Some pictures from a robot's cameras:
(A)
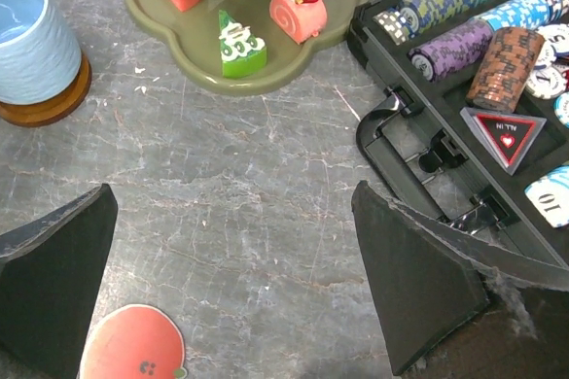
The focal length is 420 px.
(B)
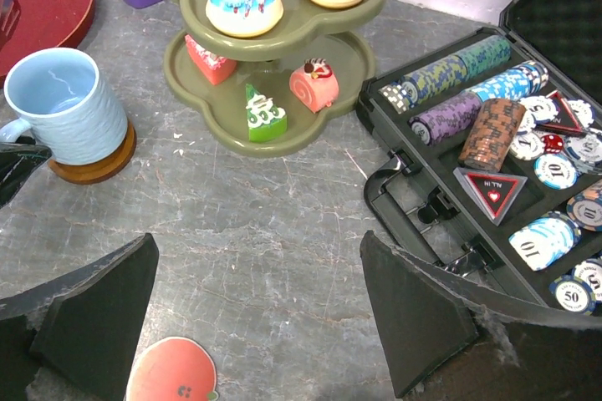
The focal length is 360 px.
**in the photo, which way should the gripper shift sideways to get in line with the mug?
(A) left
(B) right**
(A) left

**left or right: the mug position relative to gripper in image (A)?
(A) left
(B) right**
(A) left

